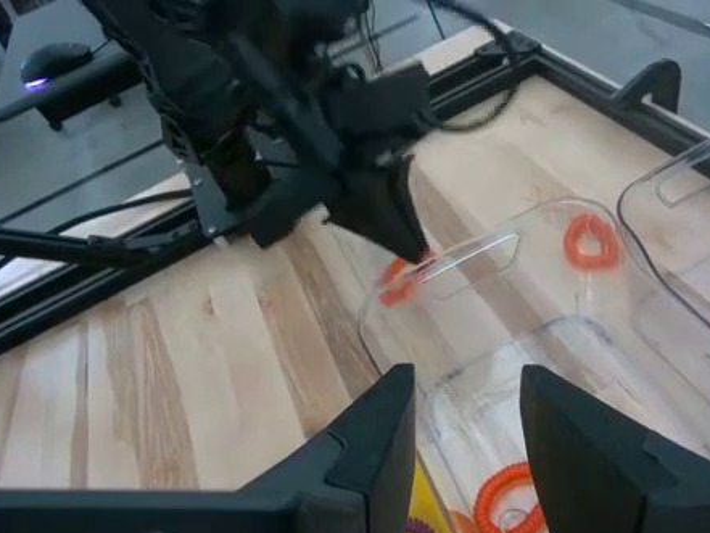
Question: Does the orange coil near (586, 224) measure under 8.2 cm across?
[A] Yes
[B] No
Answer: A

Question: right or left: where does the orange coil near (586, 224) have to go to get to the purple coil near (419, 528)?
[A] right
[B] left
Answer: B

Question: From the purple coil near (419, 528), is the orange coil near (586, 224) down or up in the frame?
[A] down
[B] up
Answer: B

